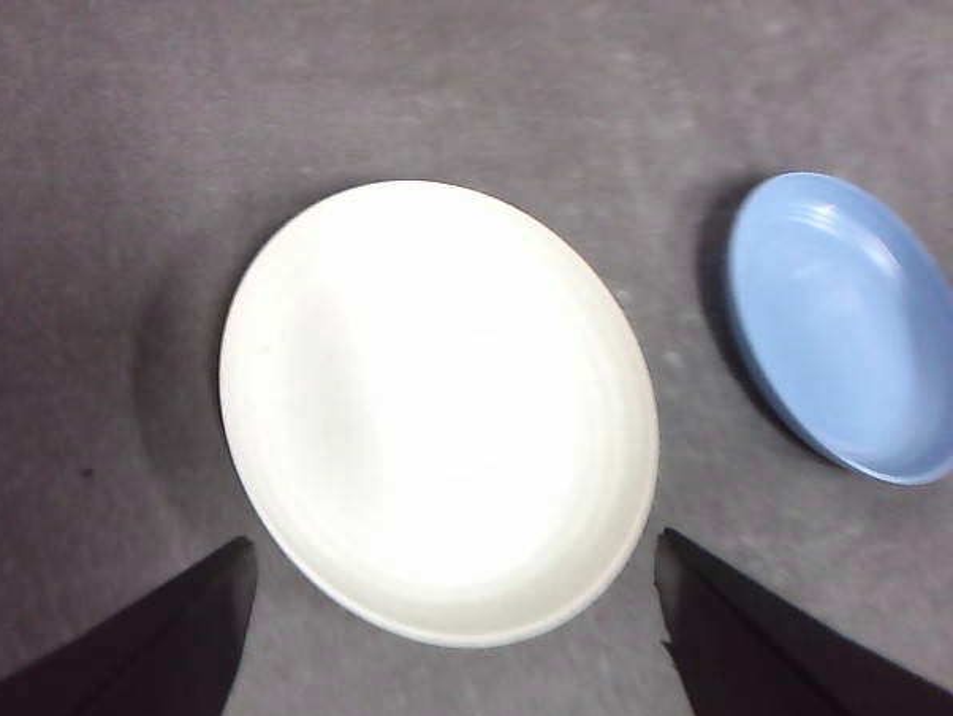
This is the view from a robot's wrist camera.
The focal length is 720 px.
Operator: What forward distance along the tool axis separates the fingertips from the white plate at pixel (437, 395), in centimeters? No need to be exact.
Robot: 20
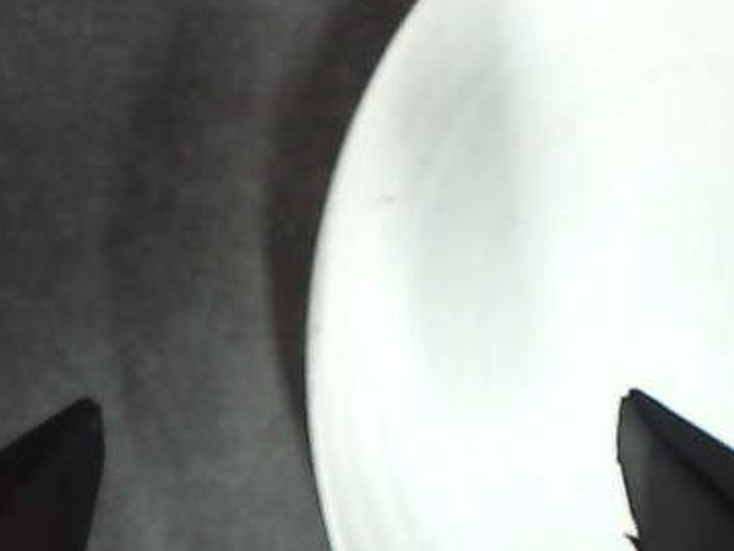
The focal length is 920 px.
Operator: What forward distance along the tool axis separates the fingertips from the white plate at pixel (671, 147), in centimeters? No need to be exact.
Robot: 9
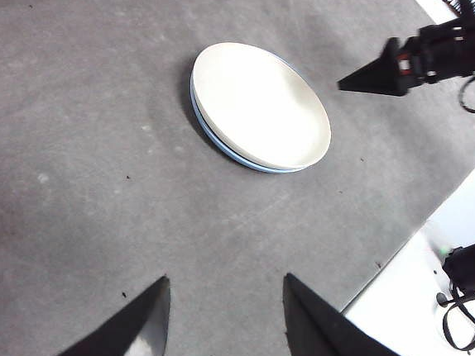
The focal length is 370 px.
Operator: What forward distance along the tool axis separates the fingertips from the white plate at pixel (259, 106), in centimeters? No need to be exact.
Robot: 42
